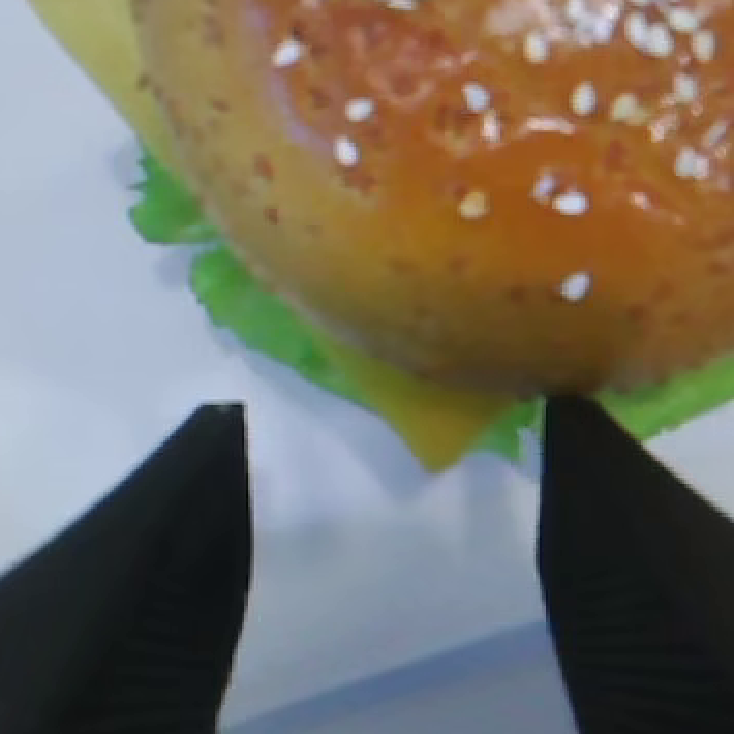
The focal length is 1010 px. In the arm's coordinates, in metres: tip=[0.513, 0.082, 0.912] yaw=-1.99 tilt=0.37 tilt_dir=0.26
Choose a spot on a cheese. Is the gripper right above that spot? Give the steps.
Cheese: pixel (433, 418)
Where the gripper would land: (429, 454)
Offset right in the image ≈ 0.001 m
Offset up in the image ≈ 0.005 m
Image right, in the arm's axes = (cos(yaw), sin(yaw)) = (cos(-1.99), sin(-1.99)) = (-0.407, -0.913)
Image up, in the arm's axes = (-sin(yaw), cos(yaw)) = (0.913, -0.407)
Move = offset right × image right + offset up × image up = 0.001 × (-0.407, -0.913) + 0.005 × (0.913, -0.407) = (0.004, -0.003) m
Goal = tip + move = (0.513, 0.082) + (0.004, -0.003) = (0.517, 0.079) m
Length of the move = √(0.004² + (-0.003)²) = 0.005 m
Lined up (within 0.02 m)? 0.005 < 0.02, so yes
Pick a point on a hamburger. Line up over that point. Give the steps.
Hamburger: pixel (575, 100)
Where the gripper would land: (429, 454)
Offset right in the image ≈ 0.022 m
Offset up in the image ≈ 0.046 m
Image right, in the arm's axes = (cos(yaw), sin(yaw)) = (cos(-1.99), sin(-1.99)) = (-0.407, -0.913)
Image up, in the arm's axes = (-sin(yaw), cos(yaw)) = (0.913, -0.407)
Move = offset right × image right + offset up × image up = 0.022 × (-0.407, -0.913) + 0.046 × (0.913, -0.407) = (0.033, -0.039) m
Goal = tip + move = (0.513, 0.082) + (0.033, -0.039) = (0.546, 0.043) m
Length of the move = √(0.033² + (-0.039)²) = 0.051 m
Lined up before the move (within 0.02 m)? 0.051 ≥ 0.02, so no
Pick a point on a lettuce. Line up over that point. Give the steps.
Lettuce: pixel (242, 309)
Where the gripper would land: (429, 454)
Offset right in the image ≈ -0.031 m
Offset up in the image ≈ 0.019 m
Image right, in the arm's axes = (cos(yaw), sin(yaw)) = (cos(-1.99), sin(-1.99)) = (-0.407, -0.913)
Image up, in the arm's axes = (-sin(yaw), cos(yaw)) = (0.913, -0.407)
Move = offset right × image right + offset up × image up = -0.031 × (-0.407, -0.913) + 0.019 × (0.913, -0.407) = (0.030, 0.021) m
Goal = tip + move = (0.513, 0.082) + (0.030, 0.021) = (0.543, 0.103) m
Length of the move = √(0.030² + 0.021²) = 0.037 m
Lined up before the move (within 0.02 m)? 0.037 ≥ 0.02, so no
